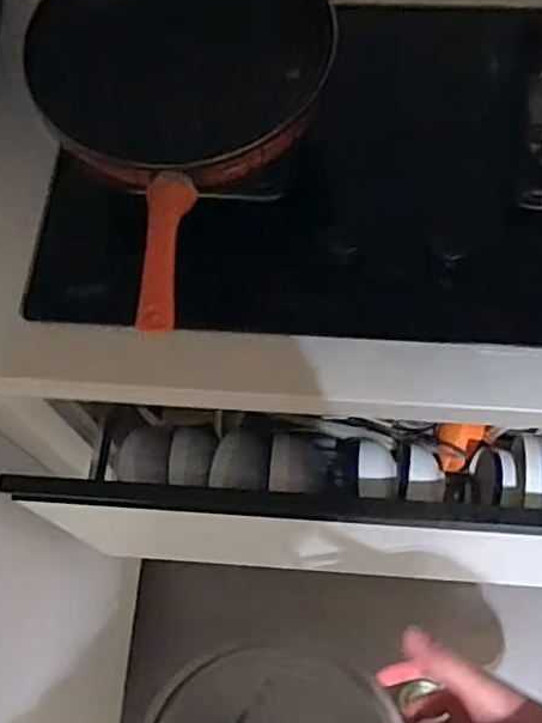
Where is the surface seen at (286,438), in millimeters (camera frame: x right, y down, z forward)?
(21, 105, 898)

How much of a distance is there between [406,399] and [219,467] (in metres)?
0.26

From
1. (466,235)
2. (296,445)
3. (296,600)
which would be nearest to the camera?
(466,235)

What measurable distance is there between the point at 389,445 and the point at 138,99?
0.50 metres

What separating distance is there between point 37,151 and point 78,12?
14.3cm

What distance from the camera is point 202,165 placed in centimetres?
69.6

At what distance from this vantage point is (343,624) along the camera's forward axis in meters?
1.33

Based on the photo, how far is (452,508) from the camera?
69.9 centimetres

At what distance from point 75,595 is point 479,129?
93.7 cm

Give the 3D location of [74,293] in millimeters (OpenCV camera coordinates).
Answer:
(-205, -62, 785)

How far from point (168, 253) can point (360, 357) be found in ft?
0.80

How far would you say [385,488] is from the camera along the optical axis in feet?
2.79

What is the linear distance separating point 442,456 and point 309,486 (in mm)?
188

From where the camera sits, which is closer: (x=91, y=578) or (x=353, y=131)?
(x=353, y=131)

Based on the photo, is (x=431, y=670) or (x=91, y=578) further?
(x=91, y=578)

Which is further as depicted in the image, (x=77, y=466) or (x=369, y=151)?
(x=77, y=466)

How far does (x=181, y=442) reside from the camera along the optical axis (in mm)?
910

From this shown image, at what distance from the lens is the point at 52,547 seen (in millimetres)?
1154

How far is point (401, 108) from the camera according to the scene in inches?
30.33

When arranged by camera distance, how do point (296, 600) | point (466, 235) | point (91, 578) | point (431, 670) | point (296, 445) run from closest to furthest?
point (431, 670), point (466, 235), point (296, 445), point (91, 578), point (296, 600)

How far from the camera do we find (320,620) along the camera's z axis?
1334 millimetres

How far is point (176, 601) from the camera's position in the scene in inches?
53.28

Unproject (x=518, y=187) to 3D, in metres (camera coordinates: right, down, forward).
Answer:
(0.265, -0.177, 0.766)
